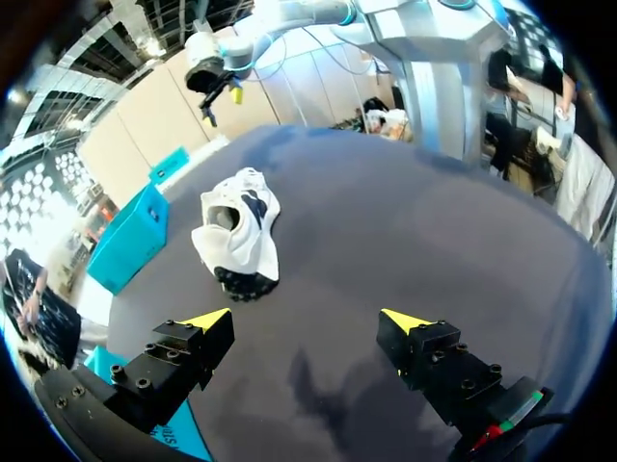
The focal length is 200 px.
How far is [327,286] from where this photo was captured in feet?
0.818

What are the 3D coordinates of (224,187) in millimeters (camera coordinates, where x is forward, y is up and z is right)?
(315, 81, -139)

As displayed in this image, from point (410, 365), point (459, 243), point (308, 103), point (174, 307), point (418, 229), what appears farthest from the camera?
point (308, 103)

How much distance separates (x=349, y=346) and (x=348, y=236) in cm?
15.6

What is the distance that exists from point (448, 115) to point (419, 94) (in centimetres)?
12.0

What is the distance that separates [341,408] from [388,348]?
124 mm

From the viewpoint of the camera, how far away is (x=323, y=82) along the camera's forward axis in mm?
2079

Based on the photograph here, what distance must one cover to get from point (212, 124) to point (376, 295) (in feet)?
1.604

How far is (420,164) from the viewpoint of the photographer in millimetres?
351

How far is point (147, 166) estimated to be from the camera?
175.9cm

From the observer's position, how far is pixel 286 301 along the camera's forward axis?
253mm

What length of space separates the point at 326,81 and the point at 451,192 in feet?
8.680

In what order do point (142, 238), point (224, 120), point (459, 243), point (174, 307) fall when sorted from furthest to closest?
point (224, 120) → point (142, 238) → point (174, 307) → point (459, 243)

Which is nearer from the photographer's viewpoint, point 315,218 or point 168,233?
point 315,218

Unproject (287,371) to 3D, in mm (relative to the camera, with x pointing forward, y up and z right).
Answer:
(189, -150, -21)

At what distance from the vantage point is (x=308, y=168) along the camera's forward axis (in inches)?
18.65

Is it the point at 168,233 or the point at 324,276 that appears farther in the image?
the point at 168,233

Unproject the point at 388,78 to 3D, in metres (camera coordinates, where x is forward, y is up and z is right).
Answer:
(2.072, 2.222, 1.142)

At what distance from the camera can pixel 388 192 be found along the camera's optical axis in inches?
12.91

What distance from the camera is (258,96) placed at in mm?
1837

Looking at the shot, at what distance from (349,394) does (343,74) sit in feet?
9.952

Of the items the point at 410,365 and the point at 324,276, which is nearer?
the point at 410,365

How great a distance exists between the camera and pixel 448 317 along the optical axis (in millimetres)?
167
